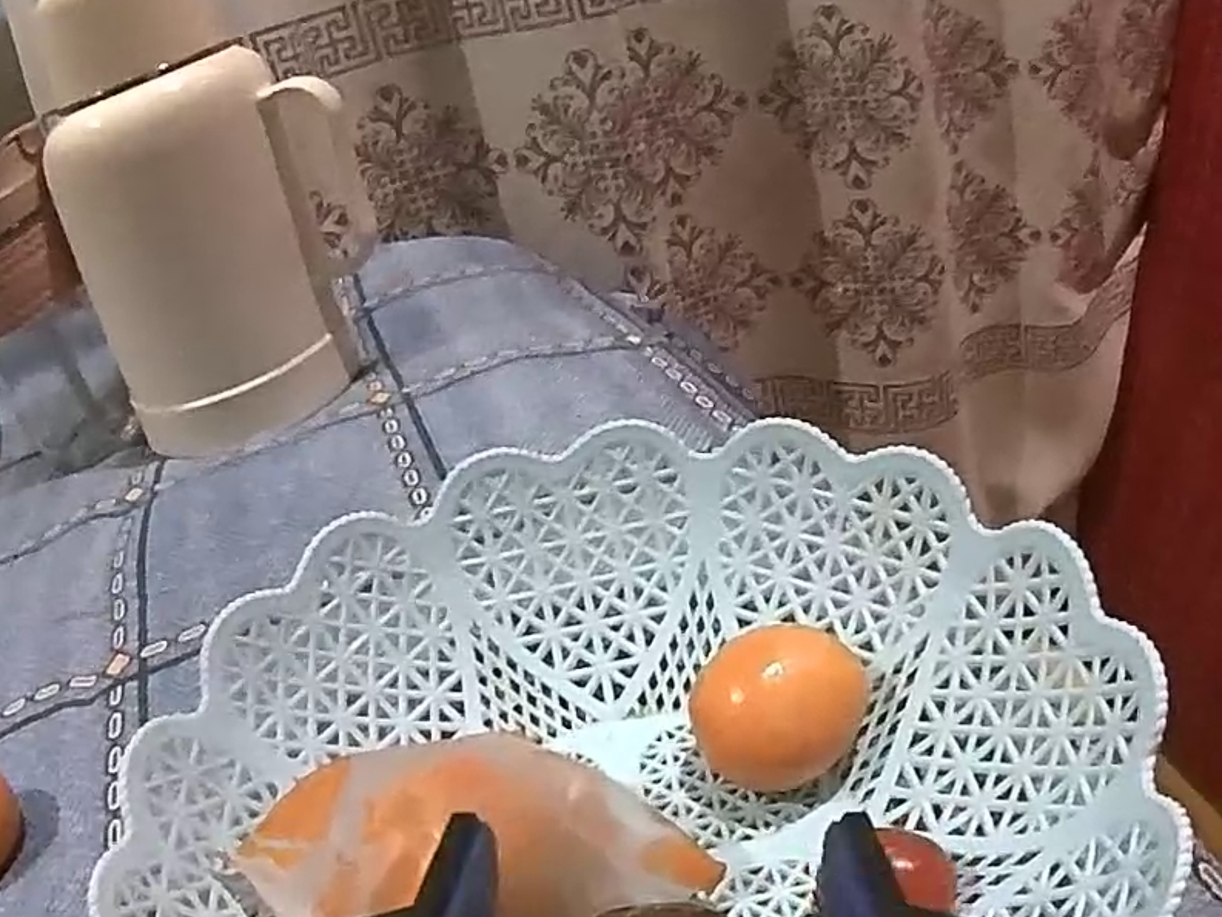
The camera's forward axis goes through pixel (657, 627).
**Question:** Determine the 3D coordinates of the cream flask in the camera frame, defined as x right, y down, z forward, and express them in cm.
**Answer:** (-20.4, -17.4, 35.9)

